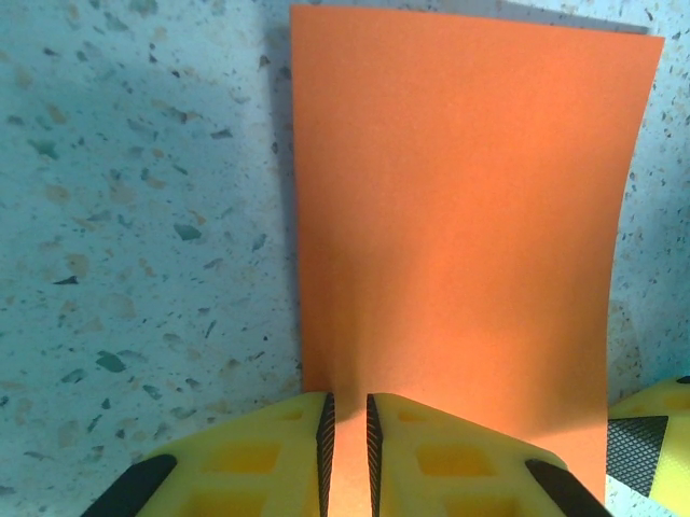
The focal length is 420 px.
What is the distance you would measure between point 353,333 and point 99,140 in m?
0.06

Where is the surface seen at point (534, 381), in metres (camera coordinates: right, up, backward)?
(0.054, -0.035, -0.118)

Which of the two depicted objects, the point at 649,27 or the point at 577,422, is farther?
the point at 577,422

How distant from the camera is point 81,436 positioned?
7.4 cm

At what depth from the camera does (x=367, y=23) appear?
0.246 feet

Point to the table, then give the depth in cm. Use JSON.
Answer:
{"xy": [141, 215], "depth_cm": 6.9}

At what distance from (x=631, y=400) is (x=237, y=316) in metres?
0.14

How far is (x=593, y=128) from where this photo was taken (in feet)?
0.34

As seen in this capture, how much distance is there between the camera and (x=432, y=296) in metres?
0.10

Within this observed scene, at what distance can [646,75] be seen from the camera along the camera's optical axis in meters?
0.10

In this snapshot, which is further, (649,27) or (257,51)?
(649,27)

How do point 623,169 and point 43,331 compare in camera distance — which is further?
point 623,169

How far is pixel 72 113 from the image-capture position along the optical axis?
2.43 inches

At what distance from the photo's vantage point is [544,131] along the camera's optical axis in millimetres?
96

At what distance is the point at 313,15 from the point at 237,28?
0.01 metres

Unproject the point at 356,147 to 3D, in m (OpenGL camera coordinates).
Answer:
(0.002, 0.021, -0.080)

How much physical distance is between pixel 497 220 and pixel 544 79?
3.3 cm

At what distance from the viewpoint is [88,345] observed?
7.1 centimetres
